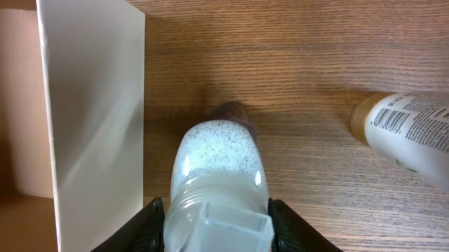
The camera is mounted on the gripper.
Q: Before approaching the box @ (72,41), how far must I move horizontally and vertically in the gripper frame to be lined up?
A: 7.1 cm left, then 6.3 cm up
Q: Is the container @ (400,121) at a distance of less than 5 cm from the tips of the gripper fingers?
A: No
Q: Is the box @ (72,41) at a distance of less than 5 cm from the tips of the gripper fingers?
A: No
